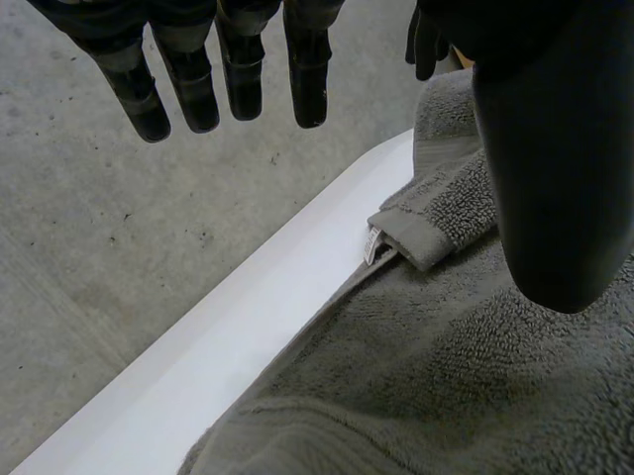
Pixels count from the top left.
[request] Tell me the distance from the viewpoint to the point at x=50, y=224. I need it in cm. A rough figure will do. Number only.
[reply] 51
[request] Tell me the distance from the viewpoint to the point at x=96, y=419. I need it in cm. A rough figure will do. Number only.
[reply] 42
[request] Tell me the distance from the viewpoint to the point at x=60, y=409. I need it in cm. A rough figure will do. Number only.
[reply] 48
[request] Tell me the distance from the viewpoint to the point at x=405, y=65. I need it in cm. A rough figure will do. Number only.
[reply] 104
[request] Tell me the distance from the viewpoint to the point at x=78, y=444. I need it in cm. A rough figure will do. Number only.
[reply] 38
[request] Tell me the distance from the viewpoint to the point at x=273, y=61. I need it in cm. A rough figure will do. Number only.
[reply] 78
